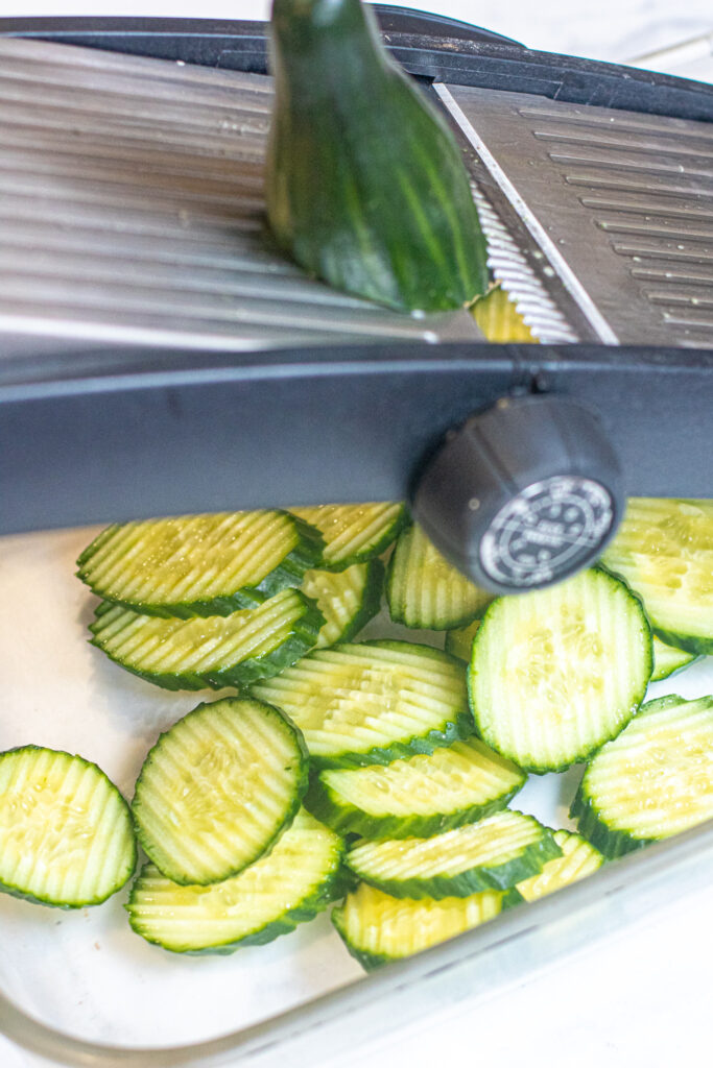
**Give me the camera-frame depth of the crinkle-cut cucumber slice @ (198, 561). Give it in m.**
0.322 m

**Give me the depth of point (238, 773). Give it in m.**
0.309 m

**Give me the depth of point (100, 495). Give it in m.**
0.243 m

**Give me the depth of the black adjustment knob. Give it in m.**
0.240 m

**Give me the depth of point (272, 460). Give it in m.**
0.245 m

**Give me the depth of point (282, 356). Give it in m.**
0.231 m

